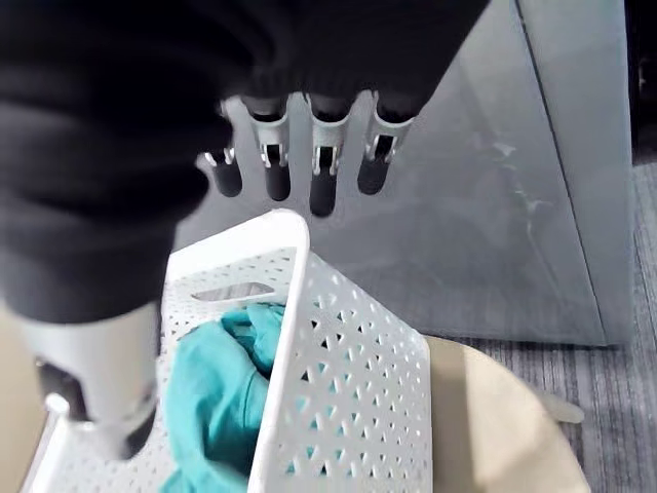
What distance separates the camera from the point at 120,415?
0.081m

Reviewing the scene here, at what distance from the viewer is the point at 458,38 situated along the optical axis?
2.72 inches

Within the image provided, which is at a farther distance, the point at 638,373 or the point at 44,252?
the point at 638,373

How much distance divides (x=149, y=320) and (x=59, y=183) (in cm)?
3.6

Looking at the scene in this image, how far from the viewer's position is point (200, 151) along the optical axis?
61 mm

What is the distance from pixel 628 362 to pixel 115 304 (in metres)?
0.775

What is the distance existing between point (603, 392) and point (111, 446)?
753mm

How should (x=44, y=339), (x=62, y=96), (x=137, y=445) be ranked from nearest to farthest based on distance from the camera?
(x=62, y=96)
(x=44, y=339)
(x=137, y=445)

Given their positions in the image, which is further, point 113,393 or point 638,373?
point 638,373

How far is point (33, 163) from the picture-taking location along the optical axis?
0.046m

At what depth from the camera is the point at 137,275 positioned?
65mm

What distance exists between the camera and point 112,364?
0.237 ft

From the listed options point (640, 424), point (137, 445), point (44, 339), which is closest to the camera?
point (44, 339)

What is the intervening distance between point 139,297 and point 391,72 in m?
0.075

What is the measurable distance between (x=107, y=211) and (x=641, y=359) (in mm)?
784

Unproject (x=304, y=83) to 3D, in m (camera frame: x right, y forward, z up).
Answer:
(-0.004, 0.071, 0.040)

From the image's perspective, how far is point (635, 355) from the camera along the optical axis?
0.555 metres

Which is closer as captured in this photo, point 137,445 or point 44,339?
point 44,339

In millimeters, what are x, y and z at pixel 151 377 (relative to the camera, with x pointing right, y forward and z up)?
(-44, 84, -29)

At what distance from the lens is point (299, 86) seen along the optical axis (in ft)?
0.233

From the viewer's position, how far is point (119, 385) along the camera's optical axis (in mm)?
76

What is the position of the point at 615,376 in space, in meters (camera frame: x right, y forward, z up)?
(0.516, 0.563, -0.196)

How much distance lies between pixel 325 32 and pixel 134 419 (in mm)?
101
